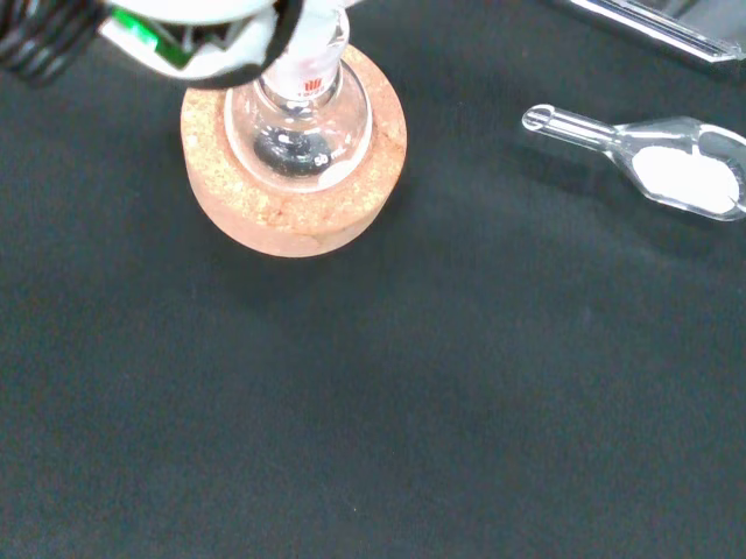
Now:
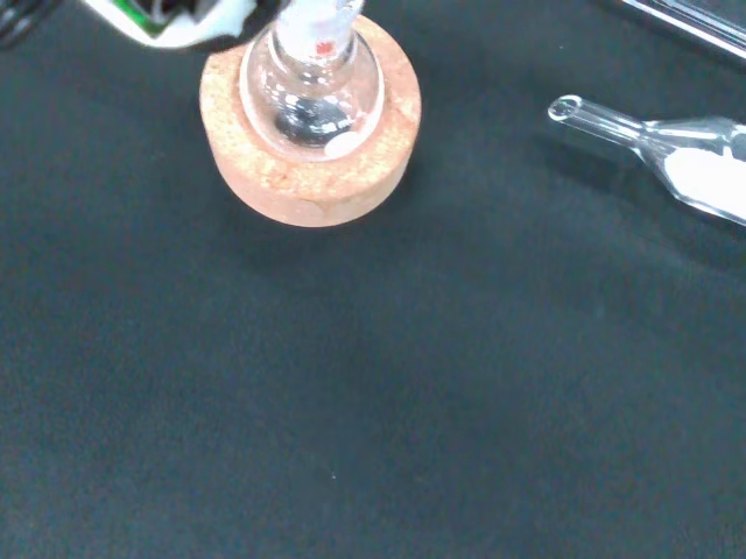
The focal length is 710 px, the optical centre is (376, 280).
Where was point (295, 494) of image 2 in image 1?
[319, 532]
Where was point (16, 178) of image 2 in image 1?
out of view
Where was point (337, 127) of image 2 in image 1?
[329, 158]
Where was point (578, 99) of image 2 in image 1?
[551, 108]
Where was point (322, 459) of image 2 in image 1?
[341, 493]
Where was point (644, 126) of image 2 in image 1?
[614, 130]
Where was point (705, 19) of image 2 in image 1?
[655, 17]
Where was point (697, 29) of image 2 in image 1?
[647, 28]
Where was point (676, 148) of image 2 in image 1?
[643, 148]
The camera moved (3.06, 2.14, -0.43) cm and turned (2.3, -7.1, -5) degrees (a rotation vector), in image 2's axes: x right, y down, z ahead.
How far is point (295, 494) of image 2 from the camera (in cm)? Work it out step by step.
Same point in image 1: (319, 532)
Lens distortion: small
Without the rotation = (319, 532) rotated by (-2.3, 7.1, 5) degrees = (384, 561)
Parallax in x = 384 − 295 = 89 px
Pixels from centre = 384 − 376 = 8 px
Depth = (focal length × move right − pixels from centre × move ahead) / parallax = (710 × 3.06 − 8 × (-0.43)) / 89 = (2172.6 − (-3.44)) / 89 = 2176.04 / 89 = 24.4 cm
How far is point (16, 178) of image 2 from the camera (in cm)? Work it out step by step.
Same point in image 1: out of view, so can't triangulate
Depth by eye ≈ 26.5 cm
